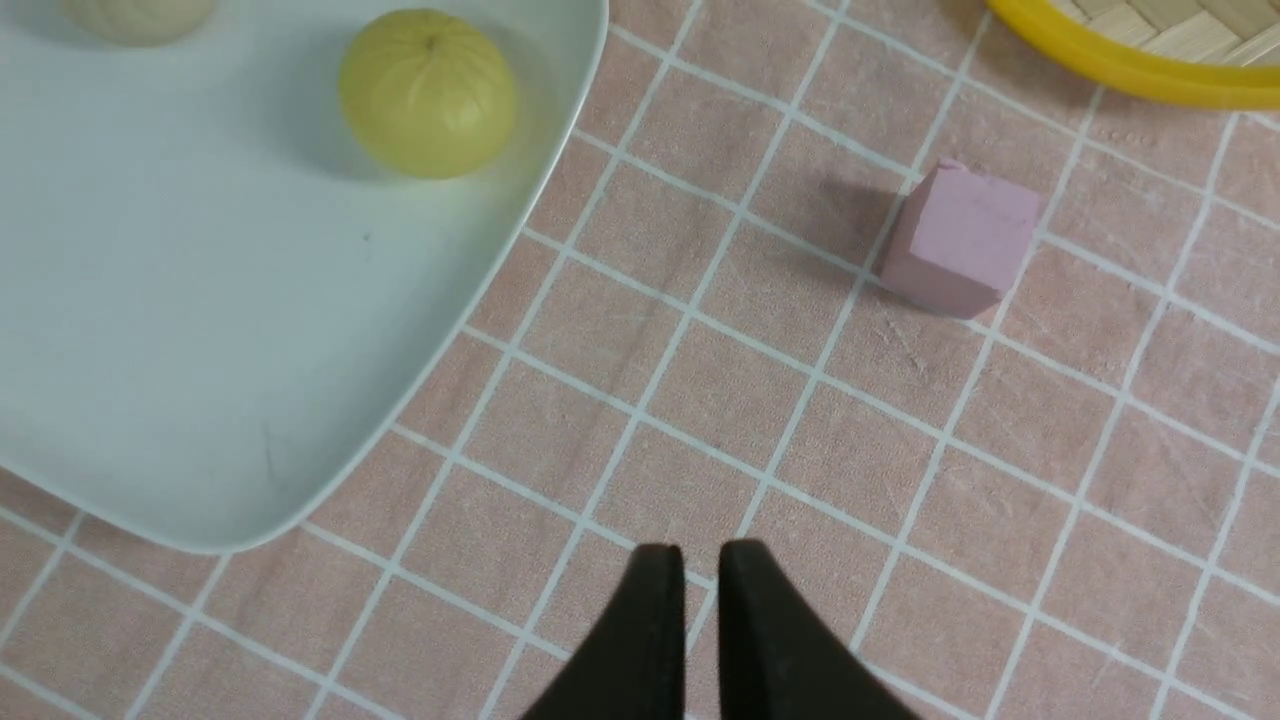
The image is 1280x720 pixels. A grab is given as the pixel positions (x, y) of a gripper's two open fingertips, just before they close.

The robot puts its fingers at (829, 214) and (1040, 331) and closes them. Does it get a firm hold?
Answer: Yes

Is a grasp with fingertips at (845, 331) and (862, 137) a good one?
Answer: No

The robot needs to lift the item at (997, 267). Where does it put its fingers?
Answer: [[863, 217], [1026, 283]]

